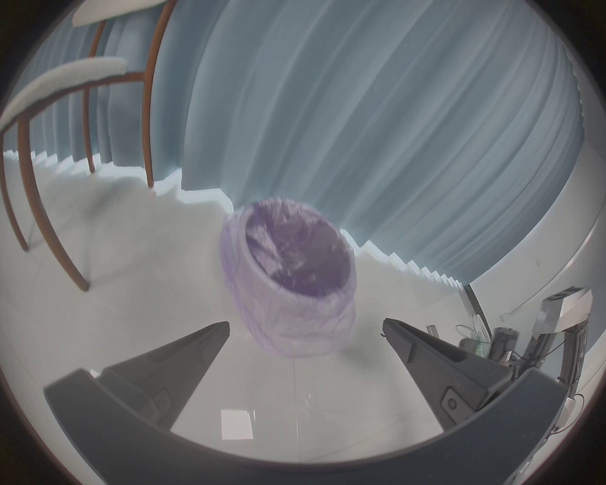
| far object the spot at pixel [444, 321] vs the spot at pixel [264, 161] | spot at pixel [444, 321] |
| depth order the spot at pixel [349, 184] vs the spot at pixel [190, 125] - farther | spot at pixel [349, 184] |
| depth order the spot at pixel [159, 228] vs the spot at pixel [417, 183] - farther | spot at pixel [417, 183] |
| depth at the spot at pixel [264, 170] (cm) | 49.8 |
